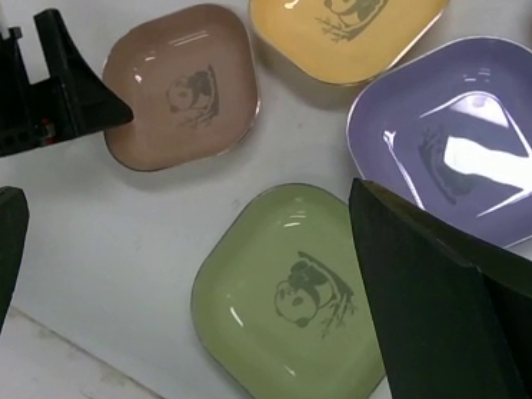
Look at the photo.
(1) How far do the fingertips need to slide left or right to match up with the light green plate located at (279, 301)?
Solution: Something like 0.059m to the right.
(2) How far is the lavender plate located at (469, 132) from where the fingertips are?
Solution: 0.322m, roughly.
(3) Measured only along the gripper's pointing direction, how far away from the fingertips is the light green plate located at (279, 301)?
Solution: Still 0.085m.
